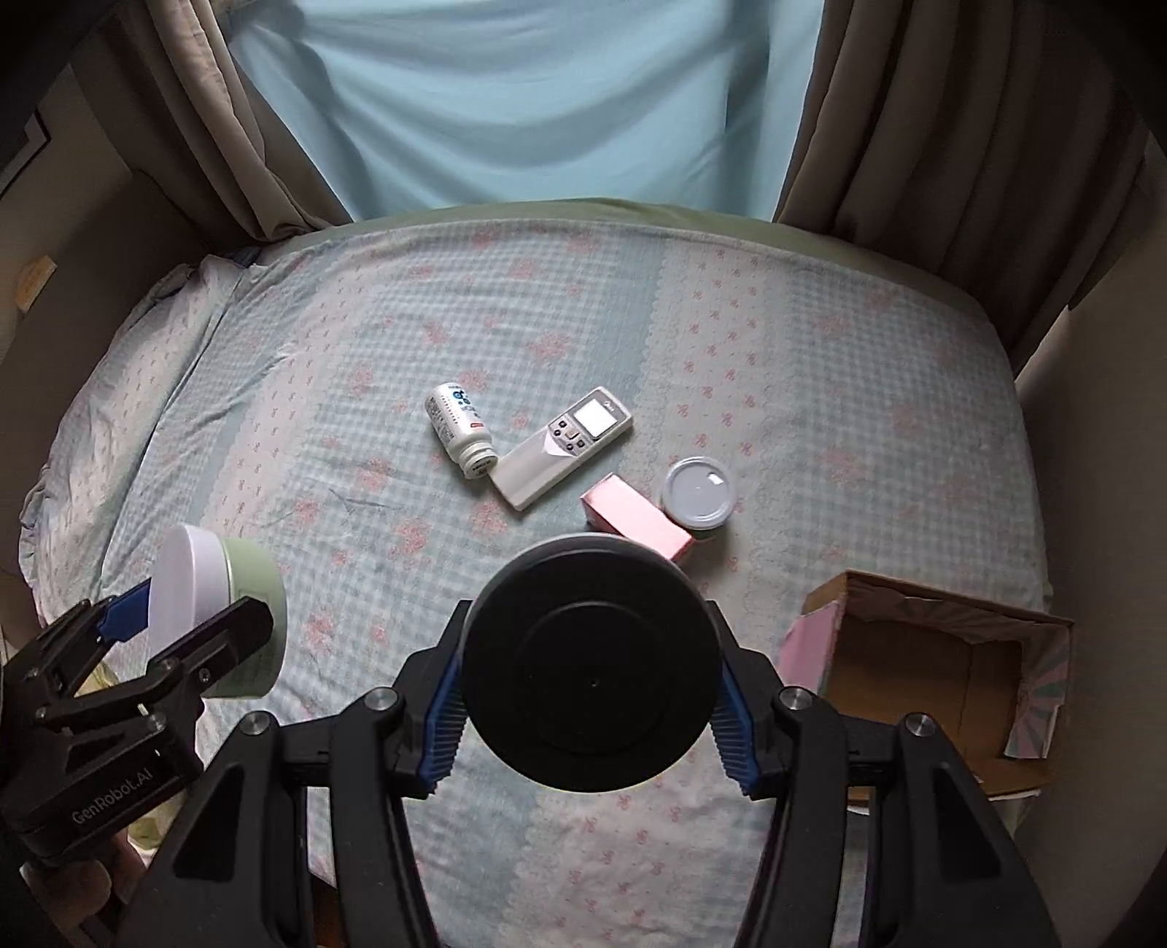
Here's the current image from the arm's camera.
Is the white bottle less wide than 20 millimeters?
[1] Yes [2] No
[2] No
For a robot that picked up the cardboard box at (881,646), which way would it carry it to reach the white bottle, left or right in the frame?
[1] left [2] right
[1] left
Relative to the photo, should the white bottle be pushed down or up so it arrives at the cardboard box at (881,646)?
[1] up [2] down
[2] down
